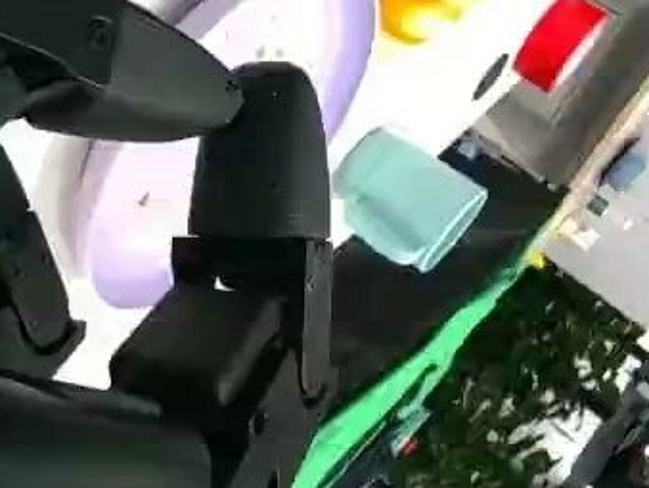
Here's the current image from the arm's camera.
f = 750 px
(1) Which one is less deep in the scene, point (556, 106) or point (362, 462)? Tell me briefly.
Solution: Point (362, 462), by the look of it.
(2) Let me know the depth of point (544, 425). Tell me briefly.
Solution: Close to 14.4 ft.
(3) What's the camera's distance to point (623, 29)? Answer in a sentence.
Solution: The camera is 6.8 ft from point (623, 29).
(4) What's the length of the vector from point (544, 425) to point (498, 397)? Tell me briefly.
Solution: Just about 1.2 ft.
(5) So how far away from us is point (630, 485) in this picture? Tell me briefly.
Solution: About 15.1 ft from the camera.
